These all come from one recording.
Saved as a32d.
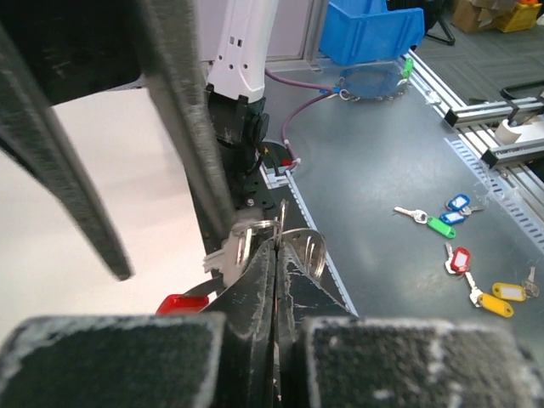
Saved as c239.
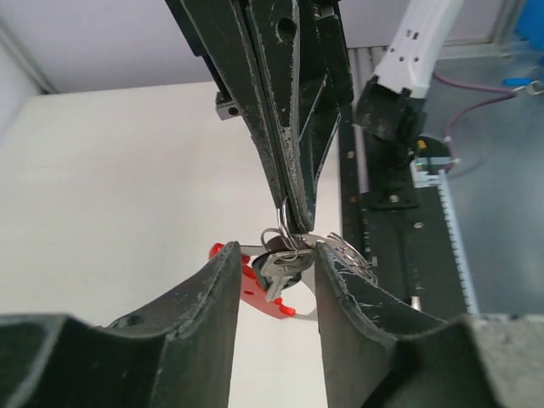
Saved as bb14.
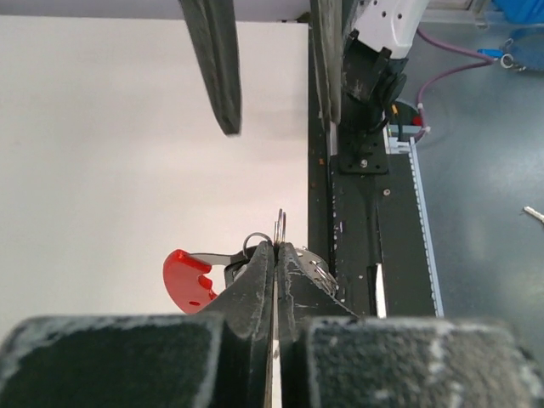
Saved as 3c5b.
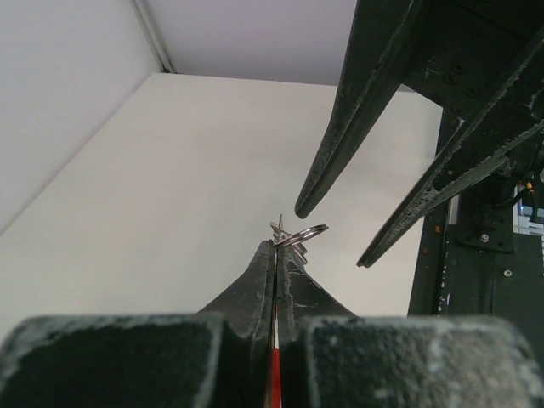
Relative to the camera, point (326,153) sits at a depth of 13.2 centimetres.
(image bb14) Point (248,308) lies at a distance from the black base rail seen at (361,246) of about 41.3 centimetres.
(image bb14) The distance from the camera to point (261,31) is 68.6 centimetres.
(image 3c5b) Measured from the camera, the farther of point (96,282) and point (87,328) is point (96,282).
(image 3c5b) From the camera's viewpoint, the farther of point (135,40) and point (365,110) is point (135,40).
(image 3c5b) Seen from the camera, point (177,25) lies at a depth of 87.9 centimetres.
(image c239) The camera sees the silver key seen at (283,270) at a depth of 16.0 centimetres.
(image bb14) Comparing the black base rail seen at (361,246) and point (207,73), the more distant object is the black base rail seen at (361,246).
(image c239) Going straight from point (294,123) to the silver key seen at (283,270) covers 6.3 centimetres.
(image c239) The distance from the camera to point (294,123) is 14.8 centimetres.
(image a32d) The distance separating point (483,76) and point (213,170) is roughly 300.3 centimetres.
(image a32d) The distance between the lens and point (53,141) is 9.5 centimetres.
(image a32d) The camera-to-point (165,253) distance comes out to 49.4 centimetres.
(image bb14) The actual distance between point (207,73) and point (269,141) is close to 47.0 centimetres.
